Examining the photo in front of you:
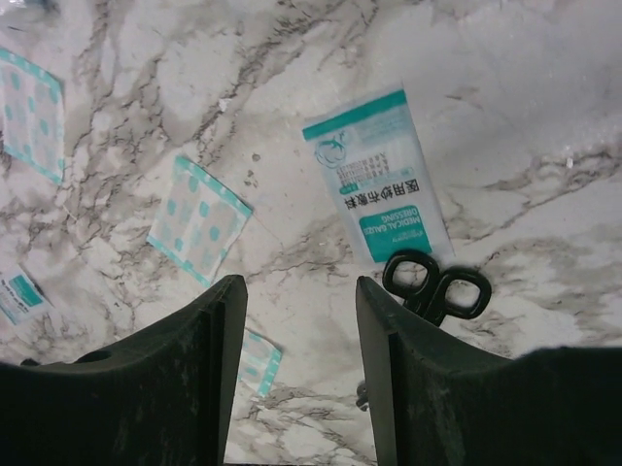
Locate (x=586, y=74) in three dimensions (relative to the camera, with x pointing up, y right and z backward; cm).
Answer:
(7.1, 11.9, -16.4)

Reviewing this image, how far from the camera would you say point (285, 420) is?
343 mm

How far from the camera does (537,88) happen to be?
0.566 ft

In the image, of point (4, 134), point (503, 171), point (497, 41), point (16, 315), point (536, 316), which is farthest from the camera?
point (16, 315)

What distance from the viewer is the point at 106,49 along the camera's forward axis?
0.809 feet

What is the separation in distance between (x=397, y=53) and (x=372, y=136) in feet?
0.139

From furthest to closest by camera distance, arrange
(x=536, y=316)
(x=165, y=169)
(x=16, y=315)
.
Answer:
(x=16, y=315) > (x=165, y=169) > (x=536, y=316)

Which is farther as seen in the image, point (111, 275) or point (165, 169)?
point (111, 275)

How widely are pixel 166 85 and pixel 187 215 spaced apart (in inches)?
3.51

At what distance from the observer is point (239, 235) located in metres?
0.271

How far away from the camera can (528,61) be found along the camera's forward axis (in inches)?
6.68

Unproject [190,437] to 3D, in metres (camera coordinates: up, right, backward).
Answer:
(-0.044, -0.027, -0.083)

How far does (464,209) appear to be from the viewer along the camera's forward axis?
0.207 m

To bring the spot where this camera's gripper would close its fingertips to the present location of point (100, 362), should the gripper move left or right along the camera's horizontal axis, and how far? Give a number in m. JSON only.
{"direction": "left", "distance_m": 0.032}

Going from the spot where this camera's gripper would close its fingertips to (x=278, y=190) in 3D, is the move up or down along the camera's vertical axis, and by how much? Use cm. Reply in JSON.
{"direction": "up", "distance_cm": 4.8}

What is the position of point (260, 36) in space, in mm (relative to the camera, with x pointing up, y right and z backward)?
(110, -29, -208)

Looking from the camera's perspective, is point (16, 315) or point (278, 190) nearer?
point (278, 190)

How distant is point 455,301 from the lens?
232 millimetres

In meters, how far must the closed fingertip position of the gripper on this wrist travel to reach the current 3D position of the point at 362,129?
0.103

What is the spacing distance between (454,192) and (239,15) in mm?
152

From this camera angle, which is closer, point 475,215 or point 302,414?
point 475,215

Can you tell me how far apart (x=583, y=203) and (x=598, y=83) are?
0.181 ft

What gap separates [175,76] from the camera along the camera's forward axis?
0.776ft

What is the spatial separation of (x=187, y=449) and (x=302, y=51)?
19.0 cm

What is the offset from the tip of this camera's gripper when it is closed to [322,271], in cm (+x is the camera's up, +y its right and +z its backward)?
(-0.5, 1.1, -10.9)

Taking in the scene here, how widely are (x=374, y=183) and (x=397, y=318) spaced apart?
0.133 metres

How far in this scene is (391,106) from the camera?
0.651ft
